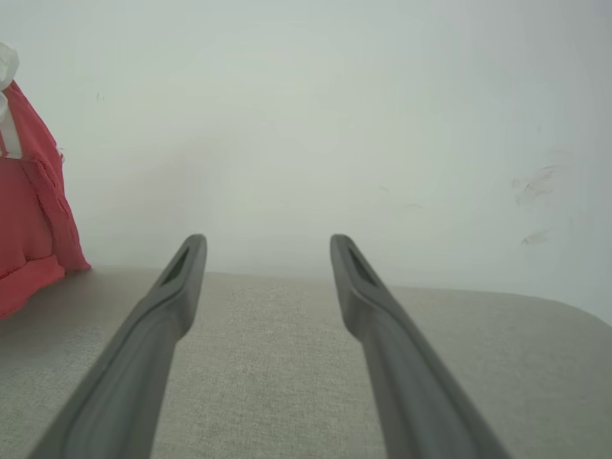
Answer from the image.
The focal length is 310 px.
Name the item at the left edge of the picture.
red fabric item
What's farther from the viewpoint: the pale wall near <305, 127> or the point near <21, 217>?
The pale wall.
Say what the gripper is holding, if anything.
nothing
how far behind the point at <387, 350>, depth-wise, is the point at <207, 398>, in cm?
16.6cm.
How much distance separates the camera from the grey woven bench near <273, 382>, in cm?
25.7cm.
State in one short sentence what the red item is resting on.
The red item is on the grey fabric-covered surface.
